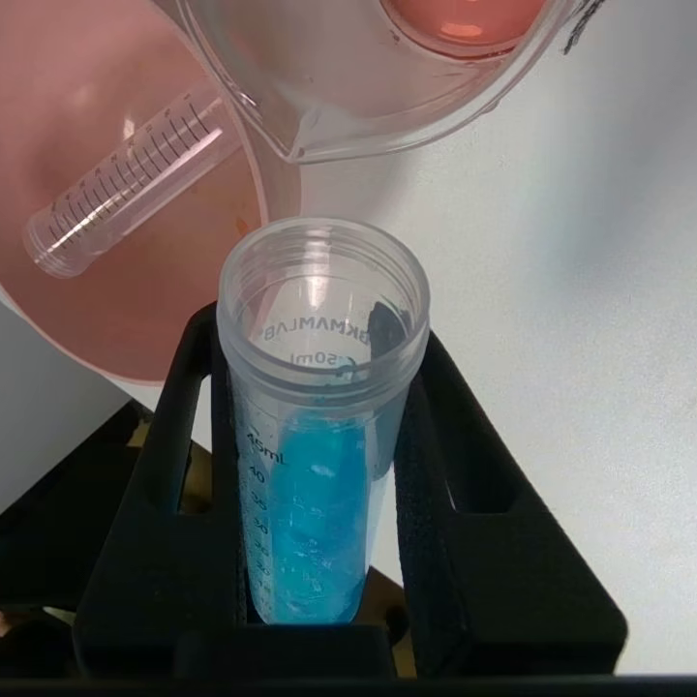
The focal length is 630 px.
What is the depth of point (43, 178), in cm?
27.5
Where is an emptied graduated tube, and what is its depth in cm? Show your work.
Location: (187, 138)
Edge pixels: (109, 155), (154, 211)
Apparent size = sqrt((154 - 109)**2 + (211 - 155)**2) = 72 px
Real size ~ 2.7 cm
Depth = focal length * real size / apparent size = 630 * 2.7 / 72 = 23.6 cm
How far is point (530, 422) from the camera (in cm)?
26.3
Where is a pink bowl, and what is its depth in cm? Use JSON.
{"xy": [62, 69], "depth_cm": 24.7}
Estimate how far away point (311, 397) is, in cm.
9.5
